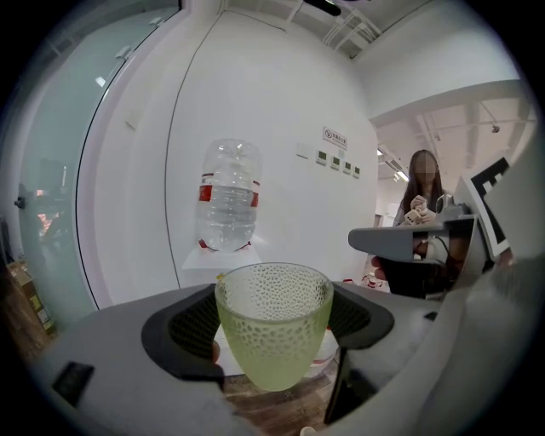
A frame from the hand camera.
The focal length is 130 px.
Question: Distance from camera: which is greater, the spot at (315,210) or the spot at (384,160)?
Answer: The spot at (384,160)

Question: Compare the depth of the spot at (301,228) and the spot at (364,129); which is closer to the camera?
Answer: The spot at (301,228)

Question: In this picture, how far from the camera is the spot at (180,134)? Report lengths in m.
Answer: About 0.522 m

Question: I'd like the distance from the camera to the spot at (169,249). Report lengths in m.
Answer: About 0.566 m

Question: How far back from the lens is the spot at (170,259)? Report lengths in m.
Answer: About 0.572 m

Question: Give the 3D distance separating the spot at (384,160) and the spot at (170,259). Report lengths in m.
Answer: About 5.119 m

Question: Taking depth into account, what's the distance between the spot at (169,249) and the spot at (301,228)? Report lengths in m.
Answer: About 0.802 m

